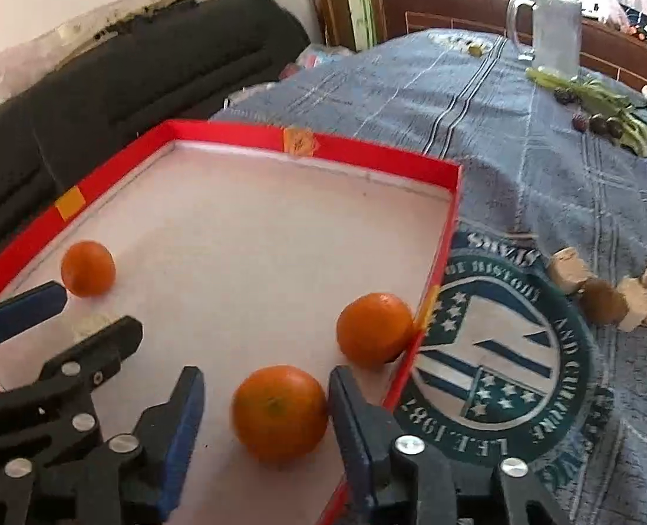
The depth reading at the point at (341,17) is 133.7cm.
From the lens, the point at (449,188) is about 23.3cm away.
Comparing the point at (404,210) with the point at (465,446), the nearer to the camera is the point at (465,446).
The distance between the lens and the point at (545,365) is 14.9cm.
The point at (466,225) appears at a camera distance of 22.0cm.
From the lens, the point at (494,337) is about 16.3cm away.
